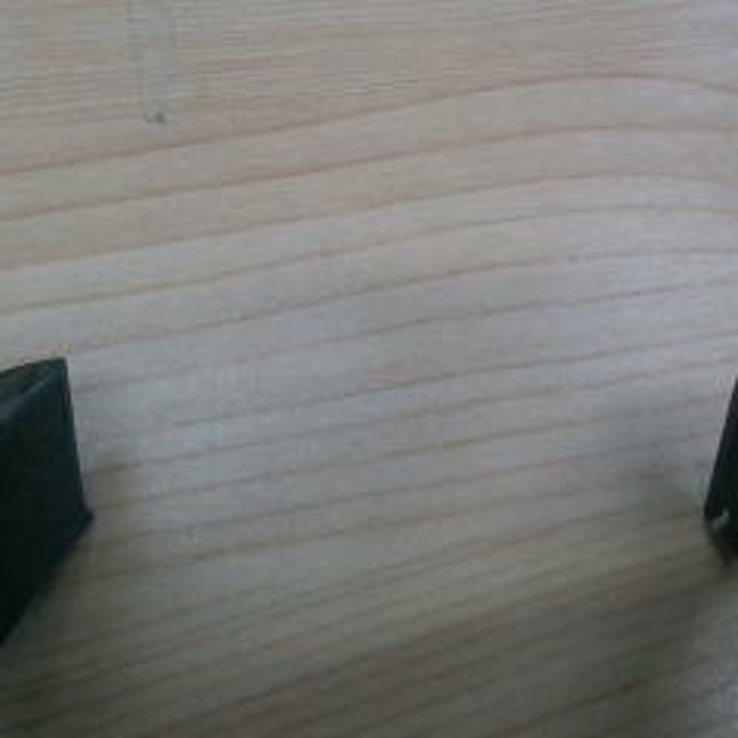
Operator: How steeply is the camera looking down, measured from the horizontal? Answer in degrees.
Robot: 65°
